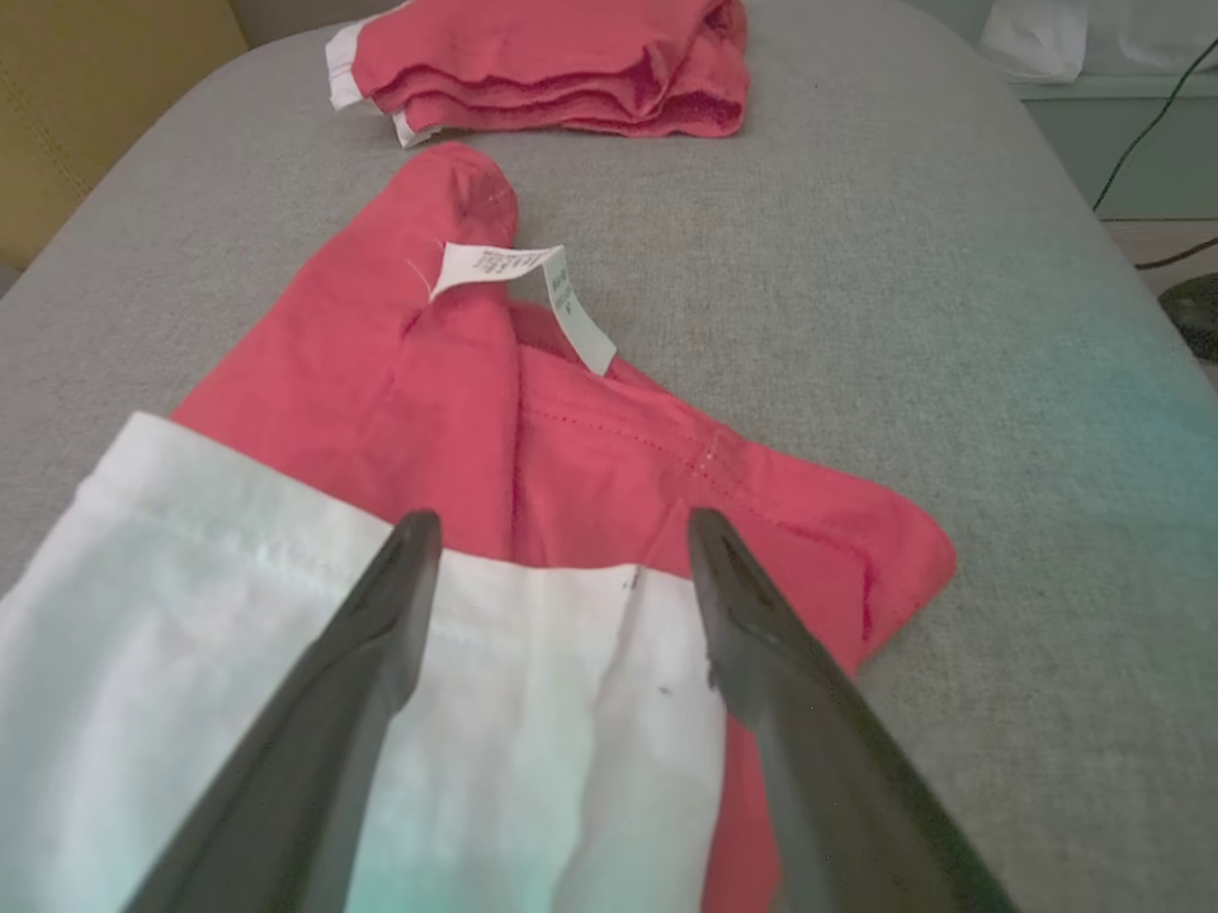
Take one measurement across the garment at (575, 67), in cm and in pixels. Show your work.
Real size ≈ 17.4 cm
Endpoints: (328, 75), (744, 63)
Apparent size = √((744 − 328)² + (75 − 63)²) = 416 px
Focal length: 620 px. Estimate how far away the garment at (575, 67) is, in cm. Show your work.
Depth = focal length × real size ÷ apparent size = 620 × 17.4 ÷ 416 = 25.9 cm
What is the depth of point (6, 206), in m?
0.403
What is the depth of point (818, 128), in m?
0.251
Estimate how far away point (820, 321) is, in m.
0.187
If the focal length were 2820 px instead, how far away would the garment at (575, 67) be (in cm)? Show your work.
Depth = focal length × real size ÷ apparent size = 2820 × 17.4 ÷ 416 = 118.0 cm
